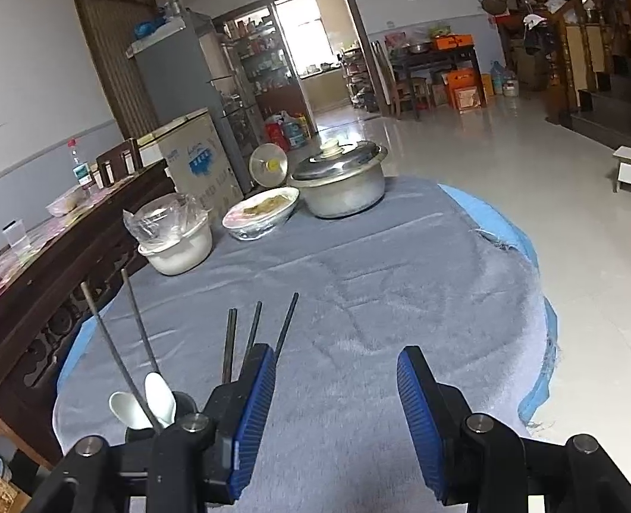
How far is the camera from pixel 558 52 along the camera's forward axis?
220.0 cm

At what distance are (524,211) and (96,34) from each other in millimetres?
3317

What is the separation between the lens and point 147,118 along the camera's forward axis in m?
2.85

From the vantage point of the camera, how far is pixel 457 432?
7.3 centimetres

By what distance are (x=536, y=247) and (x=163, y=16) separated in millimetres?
3463

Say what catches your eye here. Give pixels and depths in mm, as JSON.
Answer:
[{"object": "chopsticks", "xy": [253, 329], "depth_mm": 517}, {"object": "grey cloth", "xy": [385, 266], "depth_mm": 549}]

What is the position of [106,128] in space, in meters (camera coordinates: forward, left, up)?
(2.277, 1.557, 0.941)

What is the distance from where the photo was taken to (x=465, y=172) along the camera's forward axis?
2.24 metres

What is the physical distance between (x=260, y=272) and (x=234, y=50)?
4.34 metres

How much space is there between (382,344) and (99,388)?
464 millimetres

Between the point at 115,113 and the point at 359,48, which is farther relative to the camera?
the point at 359,48

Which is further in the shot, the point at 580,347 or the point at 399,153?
the point at 399,153

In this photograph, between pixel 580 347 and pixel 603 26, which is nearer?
pixel 580 347

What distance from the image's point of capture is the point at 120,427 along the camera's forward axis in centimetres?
41.6

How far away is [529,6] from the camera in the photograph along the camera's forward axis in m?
3.52

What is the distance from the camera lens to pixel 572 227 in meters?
1.37

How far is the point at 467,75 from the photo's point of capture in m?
3.63

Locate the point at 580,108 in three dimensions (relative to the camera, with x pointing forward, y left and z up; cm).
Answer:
(232.8, -225.2, 128.1)
